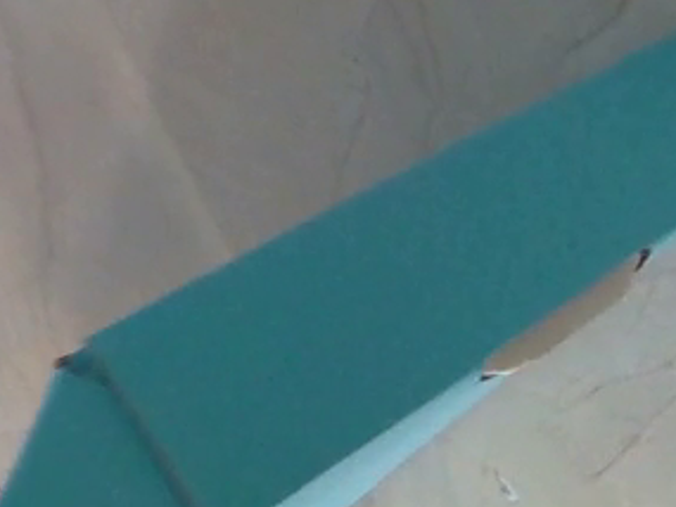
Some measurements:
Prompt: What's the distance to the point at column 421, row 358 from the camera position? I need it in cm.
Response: 12.3 centimeters

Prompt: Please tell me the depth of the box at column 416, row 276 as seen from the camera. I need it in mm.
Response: 128 millimeters

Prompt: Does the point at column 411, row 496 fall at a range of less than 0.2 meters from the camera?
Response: no

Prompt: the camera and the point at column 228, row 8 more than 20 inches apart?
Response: no

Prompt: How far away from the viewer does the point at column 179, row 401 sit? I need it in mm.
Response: 107 millimeters

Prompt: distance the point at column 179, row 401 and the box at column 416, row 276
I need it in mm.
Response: 38 millimeters

